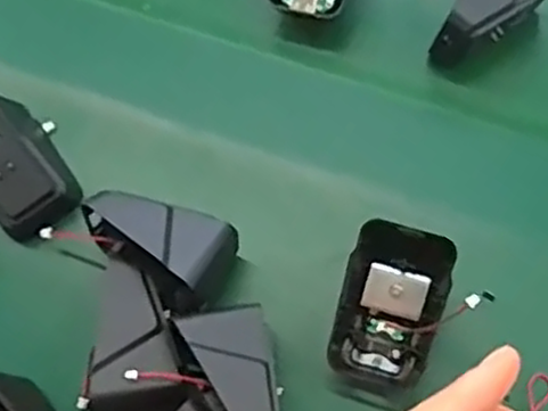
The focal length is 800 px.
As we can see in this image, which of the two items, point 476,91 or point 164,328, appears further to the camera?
point 476,91

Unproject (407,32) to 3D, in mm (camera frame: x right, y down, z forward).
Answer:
(73, -92, 438)

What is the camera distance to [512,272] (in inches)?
16.33

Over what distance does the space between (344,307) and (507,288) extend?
11.6 centimetres

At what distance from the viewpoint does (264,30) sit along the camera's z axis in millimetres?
452

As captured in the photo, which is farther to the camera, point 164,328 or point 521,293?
point 521,293

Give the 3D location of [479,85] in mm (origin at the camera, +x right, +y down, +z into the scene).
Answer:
(109, -63, 424)

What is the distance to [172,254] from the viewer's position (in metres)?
0.35

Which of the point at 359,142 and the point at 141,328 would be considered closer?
the point at 141,328

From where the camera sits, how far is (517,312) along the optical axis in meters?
0.41

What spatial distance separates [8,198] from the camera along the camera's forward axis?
15.50 inches

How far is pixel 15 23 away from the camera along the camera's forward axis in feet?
1.49

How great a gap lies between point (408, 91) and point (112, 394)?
21.8cm

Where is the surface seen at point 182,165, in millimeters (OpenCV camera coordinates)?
(-45, -19, 422)

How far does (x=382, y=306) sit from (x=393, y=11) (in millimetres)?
175

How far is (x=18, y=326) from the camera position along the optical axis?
15.52 inches

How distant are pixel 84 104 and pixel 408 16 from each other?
0.18 meters

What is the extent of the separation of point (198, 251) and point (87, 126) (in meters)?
0.11

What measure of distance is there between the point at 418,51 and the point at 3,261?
236mm

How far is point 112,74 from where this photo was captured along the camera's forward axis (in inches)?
17.17

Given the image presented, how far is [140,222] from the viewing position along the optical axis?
14.28 inches
